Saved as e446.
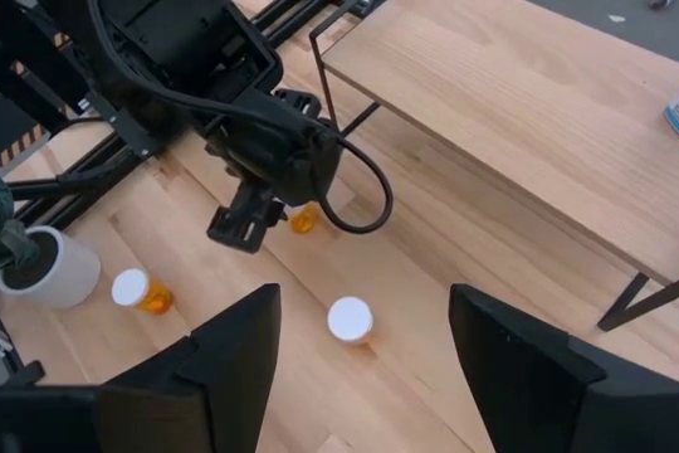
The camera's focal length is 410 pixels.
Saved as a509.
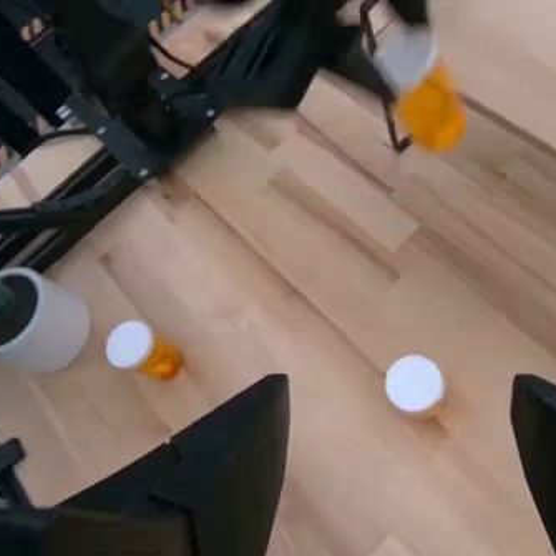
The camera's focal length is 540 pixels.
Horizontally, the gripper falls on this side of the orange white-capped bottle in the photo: left
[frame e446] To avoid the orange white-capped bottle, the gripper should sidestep right.
